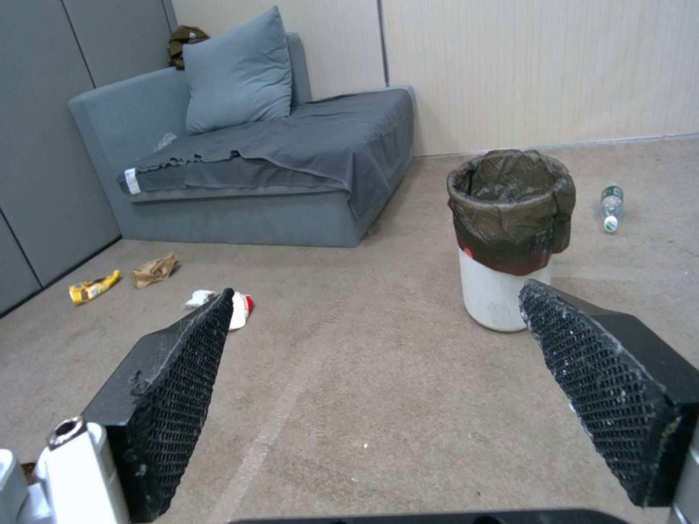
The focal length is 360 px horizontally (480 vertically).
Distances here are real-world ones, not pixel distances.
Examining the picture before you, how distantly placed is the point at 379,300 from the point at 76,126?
1498mm

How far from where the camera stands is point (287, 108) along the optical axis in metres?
1.640

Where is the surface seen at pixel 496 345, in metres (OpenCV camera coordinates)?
(0.331, 0.129, 0.793)

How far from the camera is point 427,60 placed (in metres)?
1.606

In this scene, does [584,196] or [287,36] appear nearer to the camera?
[584,196]

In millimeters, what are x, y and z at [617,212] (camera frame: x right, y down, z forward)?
(777, -123, 1015)

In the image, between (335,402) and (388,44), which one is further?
(388,44)

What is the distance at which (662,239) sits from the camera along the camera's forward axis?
36.84 inches

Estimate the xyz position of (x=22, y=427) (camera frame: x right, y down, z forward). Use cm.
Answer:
(-80.4, 29.4, 87.3)

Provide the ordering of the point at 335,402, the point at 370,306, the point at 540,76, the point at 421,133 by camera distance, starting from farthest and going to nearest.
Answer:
the point at 421,133 > the point at 540,76 > the point at 370,306 > the point at 335,402

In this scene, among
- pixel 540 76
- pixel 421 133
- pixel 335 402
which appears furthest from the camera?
pixel 421 133

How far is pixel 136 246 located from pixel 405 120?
1.318 m

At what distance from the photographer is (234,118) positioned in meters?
1.678

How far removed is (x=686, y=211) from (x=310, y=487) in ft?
3.870

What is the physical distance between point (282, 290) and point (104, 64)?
1322 mm

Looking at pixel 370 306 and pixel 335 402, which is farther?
pixel 370 306

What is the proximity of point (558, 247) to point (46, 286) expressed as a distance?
1.871 meters

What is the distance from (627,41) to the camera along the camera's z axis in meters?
1.313

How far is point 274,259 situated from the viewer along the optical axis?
130.1 cm

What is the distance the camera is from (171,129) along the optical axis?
1.828m

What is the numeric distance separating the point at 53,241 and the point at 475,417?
1.715 meters

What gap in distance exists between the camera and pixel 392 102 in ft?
4.812

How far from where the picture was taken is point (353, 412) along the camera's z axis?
2.433 ft
